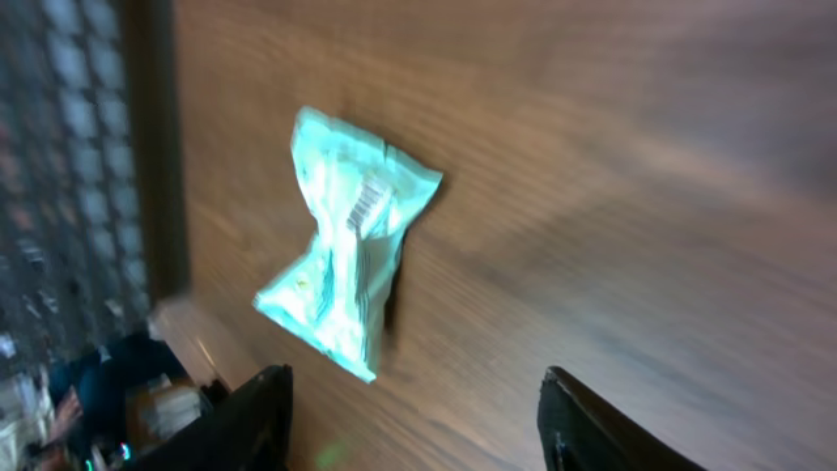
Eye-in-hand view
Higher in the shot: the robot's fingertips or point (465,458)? In the shot, the robot's fingertips appear higher than point (465,458).
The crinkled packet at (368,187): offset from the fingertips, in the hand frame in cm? 2.2 centimeters to the left, 1.0 centimeters up and 11.2 centimeters forward to get there.
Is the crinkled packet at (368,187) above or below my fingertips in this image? In the image, the crinkled packet at (368,187) is above the fingertips.
